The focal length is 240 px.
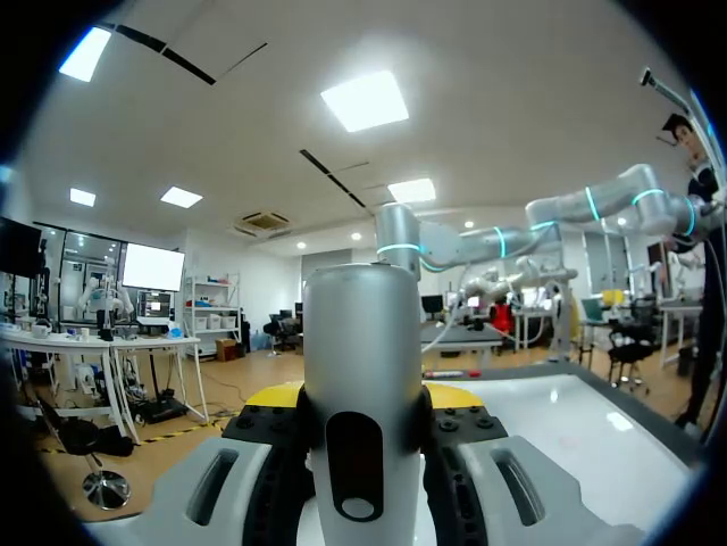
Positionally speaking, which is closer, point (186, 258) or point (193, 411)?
point (193, 411)

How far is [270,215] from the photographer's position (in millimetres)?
3859

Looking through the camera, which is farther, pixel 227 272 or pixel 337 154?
pixel 227 272

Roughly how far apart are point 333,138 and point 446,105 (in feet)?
3.82

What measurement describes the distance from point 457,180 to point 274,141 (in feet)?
7.79

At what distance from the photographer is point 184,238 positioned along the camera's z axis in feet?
12.28

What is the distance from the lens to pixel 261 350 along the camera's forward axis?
4896 mm

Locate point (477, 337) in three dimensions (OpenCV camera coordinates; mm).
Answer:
(794, 409, 1605)

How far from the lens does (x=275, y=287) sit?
570.1cm

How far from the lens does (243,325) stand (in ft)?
15.17

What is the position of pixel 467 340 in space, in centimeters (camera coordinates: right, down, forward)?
(67.2, 40.5, 151.8)

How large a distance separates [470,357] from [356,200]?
10.513 feet

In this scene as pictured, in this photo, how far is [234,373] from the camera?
9.853 feet

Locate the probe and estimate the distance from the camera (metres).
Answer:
[358, 364], 0.078 metres

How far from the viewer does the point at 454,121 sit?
1826mm

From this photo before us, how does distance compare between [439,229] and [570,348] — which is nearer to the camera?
[439,229]

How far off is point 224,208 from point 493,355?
5298mm

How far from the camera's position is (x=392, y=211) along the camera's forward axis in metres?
0.54
